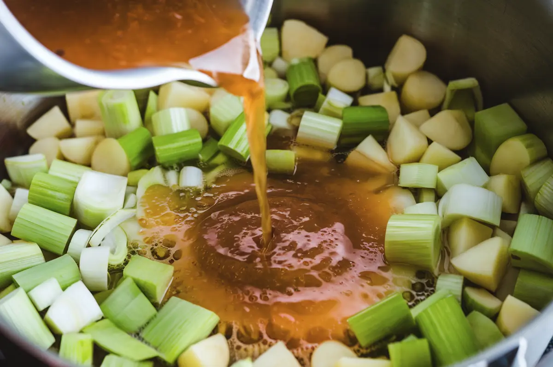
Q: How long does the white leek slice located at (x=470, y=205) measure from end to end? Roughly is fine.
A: 3 centimetres.
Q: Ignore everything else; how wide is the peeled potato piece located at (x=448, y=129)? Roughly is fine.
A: 3 centimetres.
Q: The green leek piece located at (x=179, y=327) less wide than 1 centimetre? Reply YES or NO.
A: NO.
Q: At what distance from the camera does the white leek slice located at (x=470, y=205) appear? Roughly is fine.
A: 37 centimetres.
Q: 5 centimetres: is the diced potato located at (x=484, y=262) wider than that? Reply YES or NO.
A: NO.
